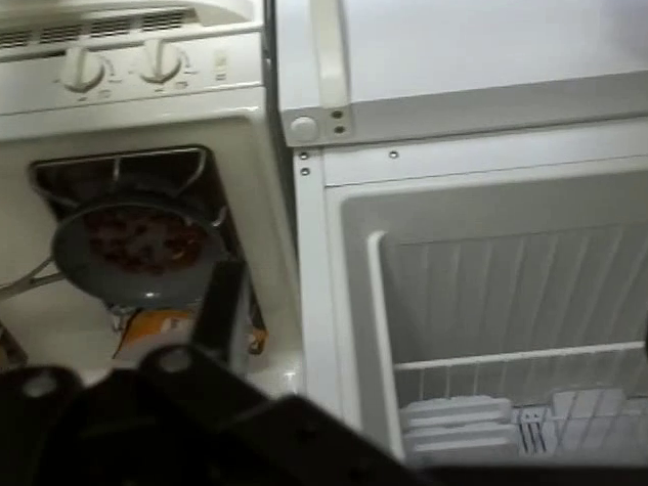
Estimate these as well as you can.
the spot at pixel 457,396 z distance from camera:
94.5 centimeters
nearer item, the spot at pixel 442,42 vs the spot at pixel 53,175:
The spot at pixel 442,42
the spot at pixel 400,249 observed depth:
76.1 centimeters
